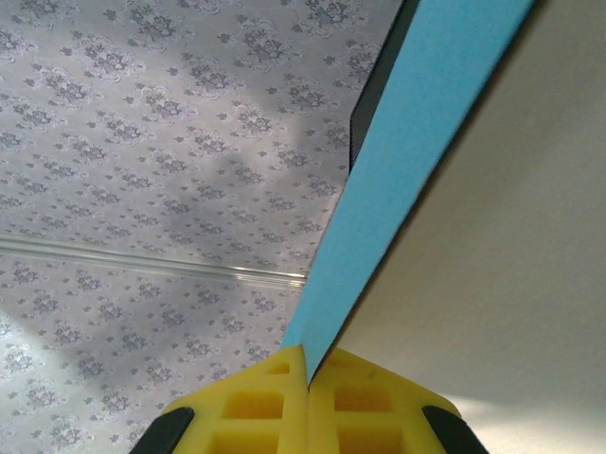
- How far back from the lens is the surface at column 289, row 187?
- 652 mm
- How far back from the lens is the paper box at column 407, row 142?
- 51 mm
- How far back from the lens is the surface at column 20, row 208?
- 733 mm
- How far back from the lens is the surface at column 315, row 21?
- 420 mm
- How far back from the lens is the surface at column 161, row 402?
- 707 mm
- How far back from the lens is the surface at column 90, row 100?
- 521 mm
